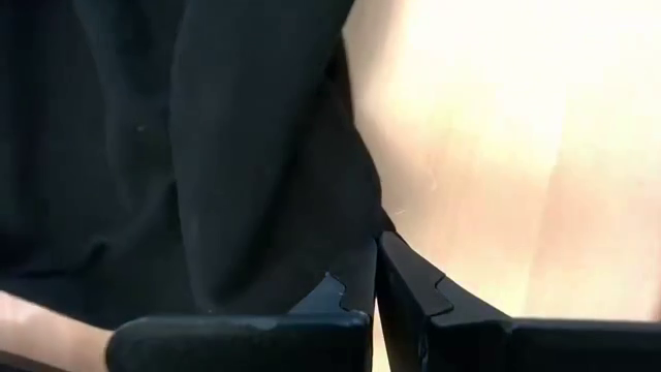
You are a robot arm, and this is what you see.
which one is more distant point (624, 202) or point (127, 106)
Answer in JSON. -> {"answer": "point (127, 106)"}
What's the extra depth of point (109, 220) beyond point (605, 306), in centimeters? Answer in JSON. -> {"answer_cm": 3.2}
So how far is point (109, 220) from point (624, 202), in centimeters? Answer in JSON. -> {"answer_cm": 23.8}
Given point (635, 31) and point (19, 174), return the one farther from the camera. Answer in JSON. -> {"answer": "point (19, 174)"}
